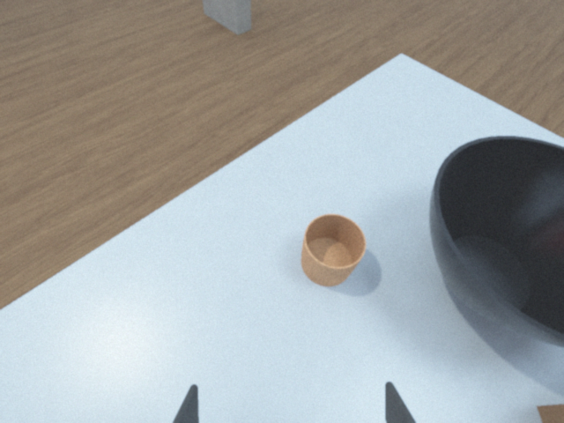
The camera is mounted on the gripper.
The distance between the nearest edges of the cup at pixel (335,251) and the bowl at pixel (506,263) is 5.0 cm.
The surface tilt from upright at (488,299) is 13 degrees.
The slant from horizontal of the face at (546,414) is 90 degrees.
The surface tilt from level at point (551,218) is 61 degrees.
